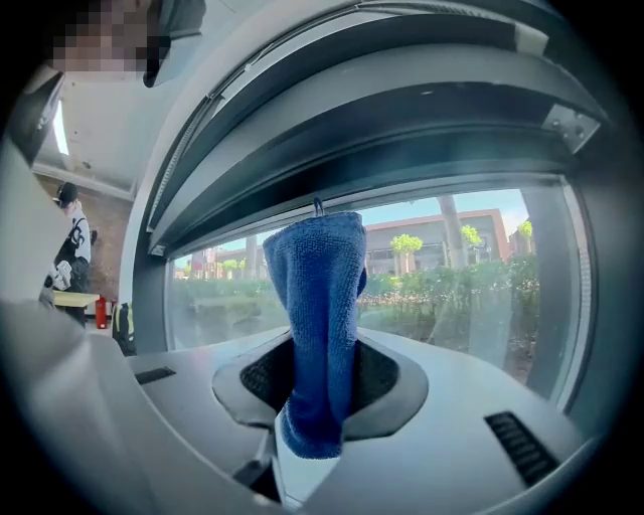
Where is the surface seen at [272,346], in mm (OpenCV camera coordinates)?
(-26, 49, 71)

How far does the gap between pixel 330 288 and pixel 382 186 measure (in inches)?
3.58

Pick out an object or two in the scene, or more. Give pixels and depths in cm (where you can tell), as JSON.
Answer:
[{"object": "glass", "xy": [462, 282]}, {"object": "cloth", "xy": [322, 323], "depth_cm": 8.0}]

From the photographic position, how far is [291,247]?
3.57 inches

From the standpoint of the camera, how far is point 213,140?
5.09 inches

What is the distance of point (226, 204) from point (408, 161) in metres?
0.161

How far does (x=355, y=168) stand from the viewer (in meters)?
0.096

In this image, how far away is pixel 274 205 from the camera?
141 mm

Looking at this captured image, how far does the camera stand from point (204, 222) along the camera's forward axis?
0.169 m

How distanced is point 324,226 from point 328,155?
4.7cm

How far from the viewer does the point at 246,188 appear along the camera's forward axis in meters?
0.115

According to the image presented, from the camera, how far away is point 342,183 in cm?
11.1

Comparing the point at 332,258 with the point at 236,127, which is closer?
the point at 332,258

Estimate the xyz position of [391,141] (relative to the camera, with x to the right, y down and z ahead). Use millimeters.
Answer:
(41, -66, 72)

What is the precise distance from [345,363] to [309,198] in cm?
12.9

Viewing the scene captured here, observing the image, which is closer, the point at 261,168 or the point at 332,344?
the point at 332,344

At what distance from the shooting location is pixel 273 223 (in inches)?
7.04
